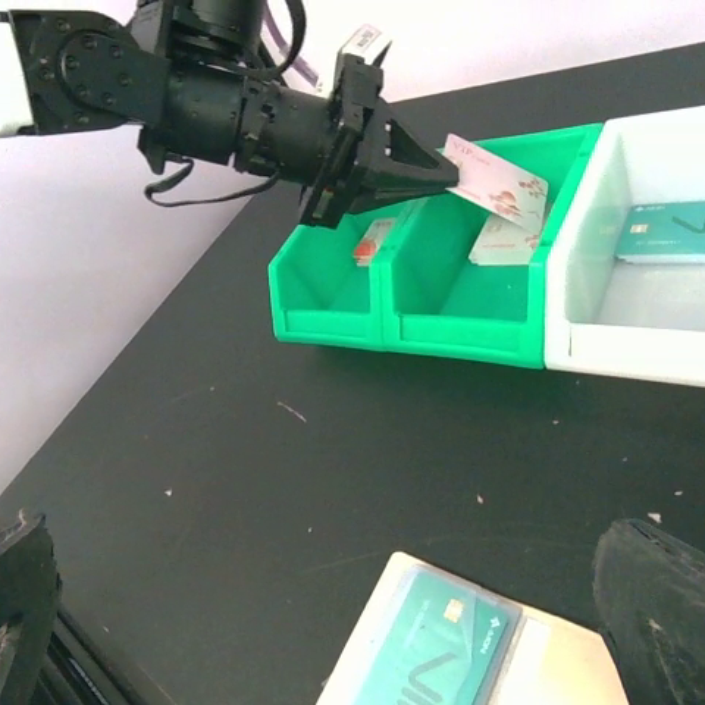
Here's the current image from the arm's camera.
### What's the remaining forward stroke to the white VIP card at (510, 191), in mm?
Approx. 355 mm.

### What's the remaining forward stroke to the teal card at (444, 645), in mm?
Approx. 130 mm.

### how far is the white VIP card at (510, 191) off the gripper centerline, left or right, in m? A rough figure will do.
0.14 m right.

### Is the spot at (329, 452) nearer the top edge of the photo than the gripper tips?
Yes.

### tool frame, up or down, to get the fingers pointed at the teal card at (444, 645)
Down.

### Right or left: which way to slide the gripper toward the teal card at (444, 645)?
Right.

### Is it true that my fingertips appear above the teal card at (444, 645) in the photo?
Yes.

